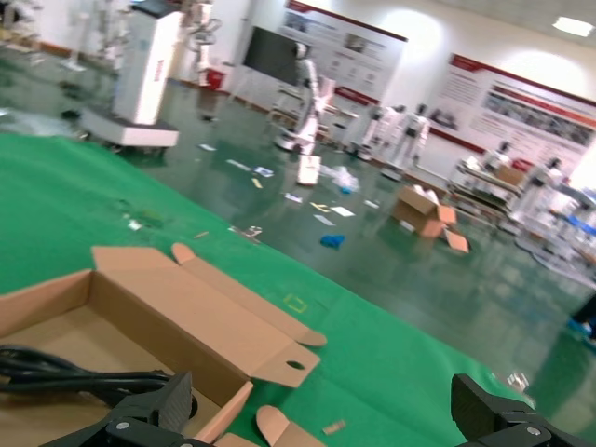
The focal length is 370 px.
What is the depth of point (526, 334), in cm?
286.6
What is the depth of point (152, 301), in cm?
43.7
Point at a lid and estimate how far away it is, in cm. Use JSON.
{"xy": [226, 328], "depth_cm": 47.4}
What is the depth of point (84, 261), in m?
0.529
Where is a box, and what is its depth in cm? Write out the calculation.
Location: (426, 216)
Edges: (398, 202), (444, 226)
Apparent size = √((444 - 398)² + (226 - 202)²) = 52 px
Real size ≈ 59.4 cm
Depth = focal length · real size / apparent size = 370 · 59.4 / 52 = 422.7 cm
